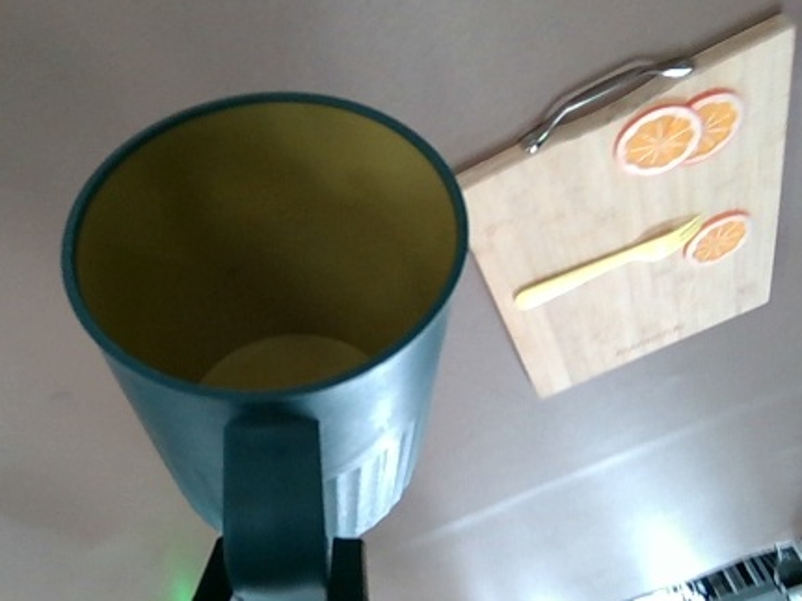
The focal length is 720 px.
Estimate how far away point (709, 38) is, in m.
0.46
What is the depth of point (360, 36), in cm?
40.7
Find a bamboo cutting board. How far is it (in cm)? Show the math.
Position in the image: (553, 209)
Edges: (490, 288), (783, 153)
Apparent size = √((783 − 490)² + (288 − 153)²) = 323 px
Real size ≈ 23.8 cm
Depth = focal length × real size / apparent size = 720 × 23.8 / 323 = 53.1 cm
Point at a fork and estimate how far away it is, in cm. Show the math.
Position in the image: (533, 296)
Edges: (516, 303), (698, 230)
Apparent size = √((698 − 516)² + (303 − 230)²) = 196 px
Real size ≈ 15.6 cm
Depth = focal length × real size / apparent size = 720 × 15.6 / 196 = 57.3 cm
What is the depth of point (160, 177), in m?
0.16
